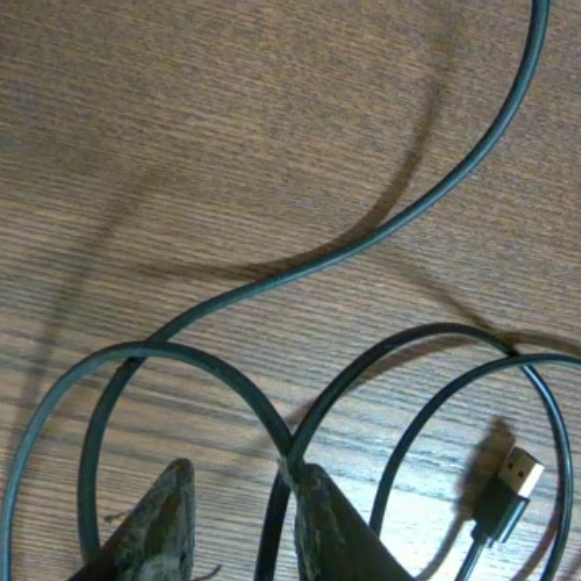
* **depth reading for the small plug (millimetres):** 177
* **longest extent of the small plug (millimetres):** 34
